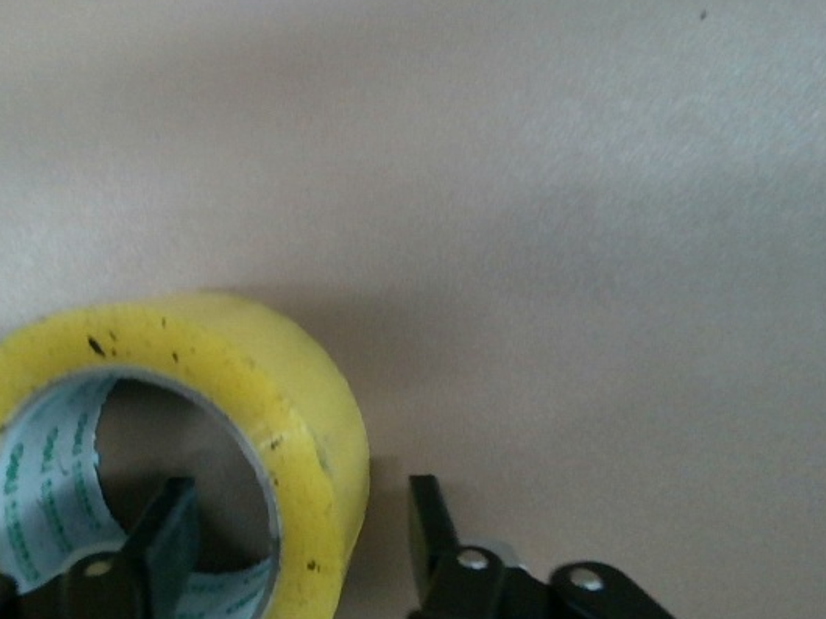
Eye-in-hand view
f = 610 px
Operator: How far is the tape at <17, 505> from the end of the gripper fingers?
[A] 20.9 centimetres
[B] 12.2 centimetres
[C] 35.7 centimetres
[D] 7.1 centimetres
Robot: D
